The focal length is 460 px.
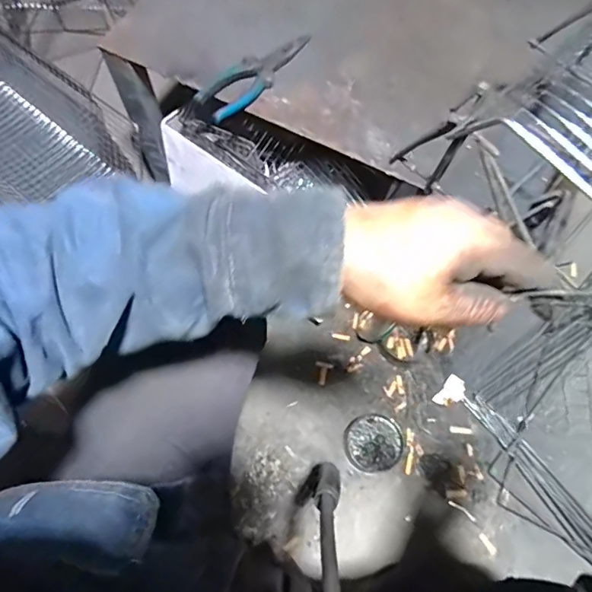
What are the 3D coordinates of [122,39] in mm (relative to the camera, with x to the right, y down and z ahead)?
(-234, -347, 626)

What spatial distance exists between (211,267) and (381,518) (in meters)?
0.673

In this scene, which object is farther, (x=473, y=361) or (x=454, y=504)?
(x=473, y=361)

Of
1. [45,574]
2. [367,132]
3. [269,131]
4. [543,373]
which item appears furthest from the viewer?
[543,373]

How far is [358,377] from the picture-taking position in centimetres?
85.1

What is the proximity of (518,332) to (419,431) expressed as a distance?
26.9cm

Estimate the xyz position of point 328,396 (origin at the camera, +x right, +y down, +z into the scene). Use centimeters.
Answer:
(5.9, 18.3, 84.2)

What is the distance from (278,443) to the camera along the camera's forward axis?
0.811 meters

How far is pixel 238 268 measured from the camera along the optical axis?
23.3 cm

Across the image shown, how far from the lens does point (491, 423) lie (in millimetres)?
826

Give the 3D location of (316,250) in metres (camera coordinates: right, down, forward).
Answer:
(0.010, -0.022, 0.226)

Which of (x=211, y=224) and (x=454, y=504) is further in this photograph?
(x=454, y=504)

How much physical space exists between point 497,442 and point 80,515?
2.475 ft

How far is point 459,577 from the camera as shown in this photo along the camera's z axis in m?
0.729

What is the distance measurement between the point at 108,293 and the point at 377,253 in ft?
0.454

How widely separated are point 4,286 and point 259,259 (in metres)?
0.121

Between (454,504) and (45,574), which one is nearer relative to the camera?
(45,574)

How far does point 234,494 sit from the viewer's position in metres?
0.768

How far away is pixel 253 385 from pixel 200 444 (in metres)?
0.416

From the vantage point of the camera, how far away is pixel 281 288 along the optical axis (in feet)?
0.789

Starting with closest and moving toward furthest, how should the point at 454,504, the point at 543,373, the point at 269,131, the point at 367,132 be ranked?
the point at 367,132 → the point at 269,131 → the point at 454,504 → the point at 543,373

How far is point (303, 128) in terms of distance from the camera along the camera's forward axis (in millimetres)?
581

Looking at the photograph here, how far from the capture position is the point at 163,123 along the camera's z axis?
0.707 meters
